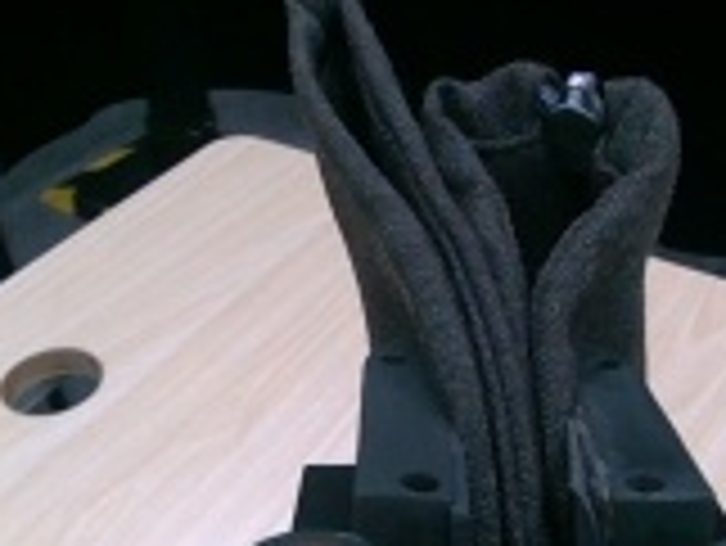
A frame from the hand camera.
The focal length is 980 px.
I'd like to know which is nearer the camera: the point at column 430, row 304 or the point at column 241, row 363.
Answer:
the point at column 430, row 304
how far away is the point at column 624, row 539 from the camera in this shot
(in cm)
Answer:
roughly 7.7 cm
how far away is the point at column 218, row 403 from the camera in this shot
(in cm)
Answer:
roughly 46.6 cm
need distance the point at column 29, row 196 to the point at column 624, row 539
(in cm)
Answer:
roughly 186.2 cm
Estimate the distance from the camera to the point at column 155, row 33. (in cm)
Answer:
roughly 164.4 cm
